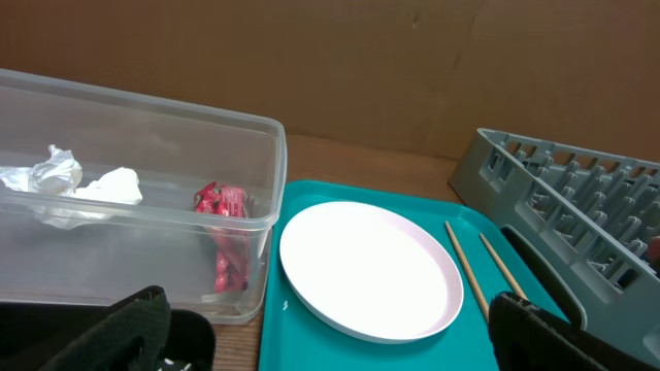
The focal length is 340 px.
point <437, 304> camera range (cm): 32.0
distance from point <529, 347> to point <312, 230> (cm): 29.4
point <383, 189> camera range (cm): 51.2
depth to point <529, 347> (cm): 7.8
point <556, 95> depth value (cm): 63.5
point <586, 314> z distance from camera (cm): 33.0
point <312, 230> depth (from camera) (cm): 36.4
measured distance point <383, 189> to point <556, 95> (cm): 41.3
